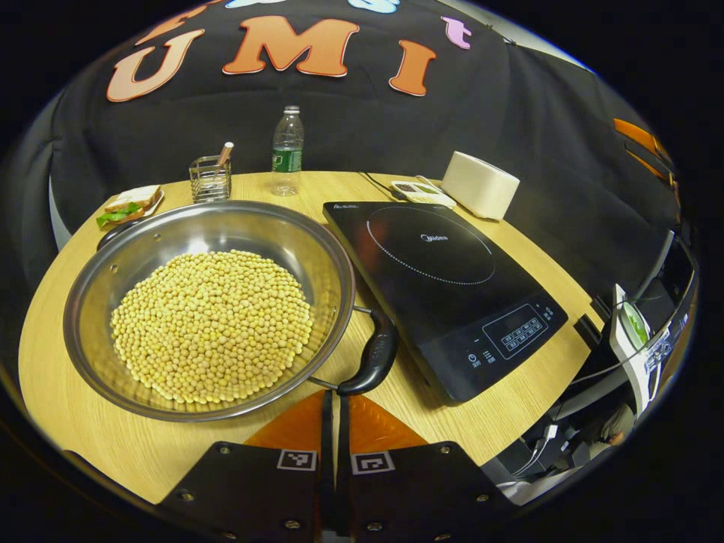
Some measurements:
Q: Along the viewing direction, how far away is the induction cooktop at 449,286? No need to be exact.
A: ~26 cm
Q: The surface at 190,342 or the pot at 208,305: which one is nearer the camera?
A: the surface at 190,342
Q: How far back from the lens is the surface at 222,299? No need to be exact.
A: ~22 cm
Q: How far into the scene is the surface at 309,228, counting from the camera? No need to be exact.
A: ~26 cm
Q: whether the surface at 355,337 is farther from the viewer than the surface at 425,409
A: yes
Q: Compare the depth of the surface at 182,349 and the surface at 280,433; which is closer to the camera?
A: the surface at 280,433
